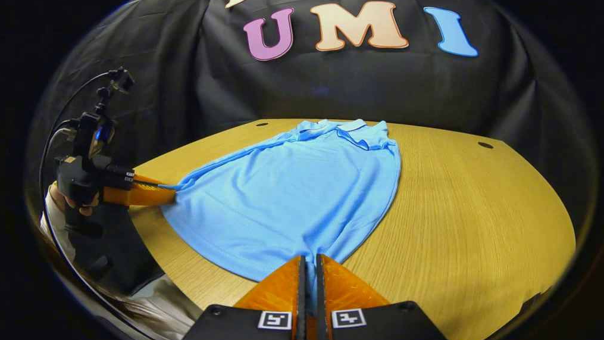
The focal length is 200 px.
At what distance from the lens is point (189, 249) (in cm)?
17.8

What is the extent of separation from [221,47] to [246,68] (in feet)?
0.85

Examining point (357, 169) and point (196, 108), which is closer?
point (357, 169)

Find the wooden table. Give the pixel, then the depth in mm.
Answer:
[464, 208], 189 mm

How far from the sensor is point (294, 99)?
79.2 cm

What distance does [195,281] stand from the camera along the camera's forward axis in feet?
0.44

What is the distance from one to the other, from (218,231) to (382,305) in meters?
0.20

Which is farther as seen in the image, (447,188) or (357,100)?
(357,100)

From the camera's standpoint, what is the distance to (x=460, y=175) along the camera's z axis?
10.36 inches

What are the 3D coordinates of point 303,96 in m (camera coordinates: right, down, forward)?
(0.005, -0.362, 0.768)

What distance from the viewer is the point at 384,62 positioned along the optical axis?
0.56m

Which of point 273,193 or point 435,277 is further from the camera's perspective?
point 273,193

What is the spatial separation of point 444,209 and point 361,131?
361mm

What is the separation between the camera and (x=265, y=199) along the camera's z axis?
0.865ft

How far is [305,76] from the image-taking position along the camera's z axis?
71.6 cm

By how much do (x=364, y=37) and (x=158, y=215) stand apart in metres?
0.86

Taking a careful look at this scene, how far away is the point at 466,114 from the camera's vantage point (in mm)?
492

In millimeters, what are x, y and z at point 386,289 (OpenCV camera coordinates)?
(70, 114, 119)
